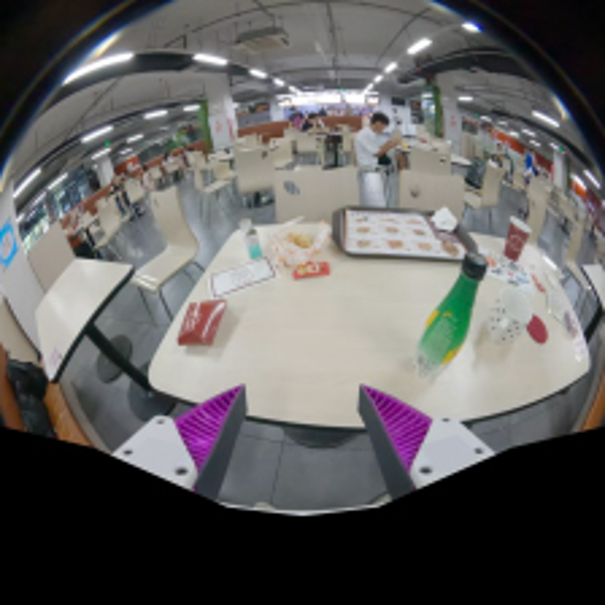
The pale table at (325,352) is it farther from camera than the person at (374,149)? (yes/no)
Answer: no
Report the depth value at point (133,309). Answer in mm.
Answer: 1656 millimeters
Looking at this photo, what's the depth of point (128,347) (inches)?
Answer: 52.0 inches
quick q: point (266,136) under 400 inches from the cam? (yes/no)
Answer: yes
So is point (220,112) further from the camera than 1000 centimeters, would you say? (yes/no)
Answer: no
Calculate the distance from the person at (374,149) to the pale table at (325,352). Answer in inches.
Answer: 99.0 inches
